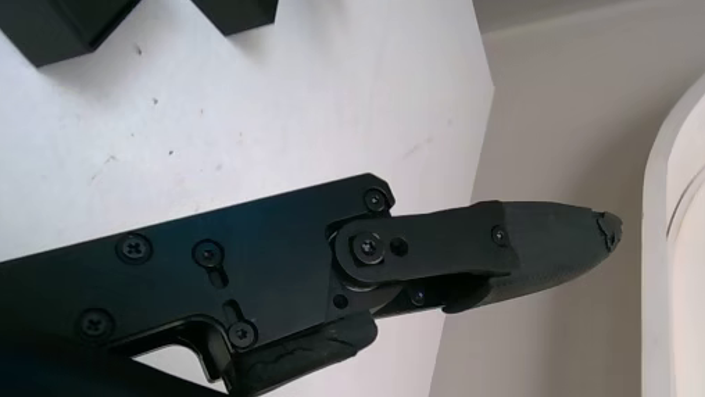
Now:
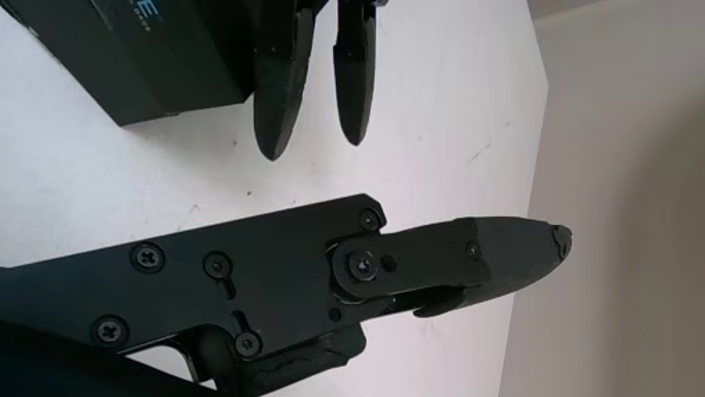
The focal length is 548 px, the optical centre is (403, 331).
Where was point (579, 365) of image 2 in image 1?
[514, 360]
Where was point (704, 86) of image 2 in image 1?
[639, 102]
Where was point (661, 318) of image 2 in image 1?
[592, 317]
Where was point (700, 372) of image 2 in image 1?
[625, 369]
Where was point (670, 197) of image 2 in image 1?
[605, 204]
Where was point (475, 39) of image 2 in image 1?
[419, 37]
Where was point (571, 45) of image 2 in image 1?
[519, 56]
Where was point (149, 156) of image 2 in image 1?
[63, 101]
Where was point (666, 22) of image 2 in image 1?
[608, 41]
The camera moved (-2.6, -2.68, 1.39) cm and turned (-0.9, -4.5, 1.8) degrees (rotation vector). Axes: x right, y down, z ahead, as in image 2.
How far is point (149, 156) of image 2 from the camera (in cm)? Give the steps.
In image 1: (63, 101)
Lens distortion: small
With the camera's turn undone = (63, 101) rotated by (0.9, 4.5, -1.8) degrees = (111, 111)
Disparity in y = 111 − 156 = -45 px
Pixels from centre = 111 − 331 = -220 px
Depth = (focal length × move down − pixels from centre × move ahead) / disparity = (548 × (-2.68) − (-220) × 1.39) / (-45) = (-1468.64 − (-305.8)) / (-45) = -1162.84 / (-45) = 25.8 cm
